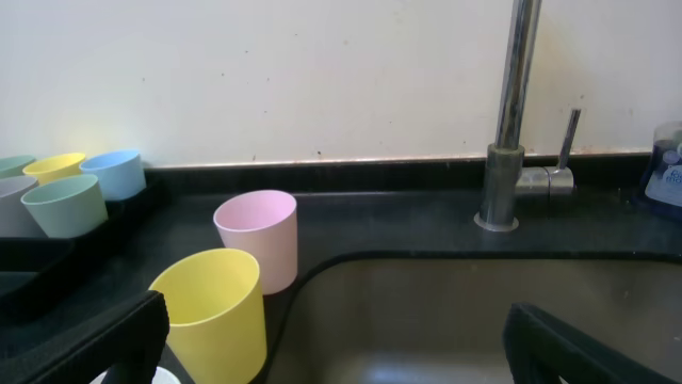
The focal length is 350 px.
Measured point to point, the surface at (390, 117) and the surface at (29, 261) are 47 centimetres apart.
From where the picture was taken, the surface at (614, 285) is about 32 centimetres away.
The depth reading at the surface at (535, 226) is 40 centimetres.
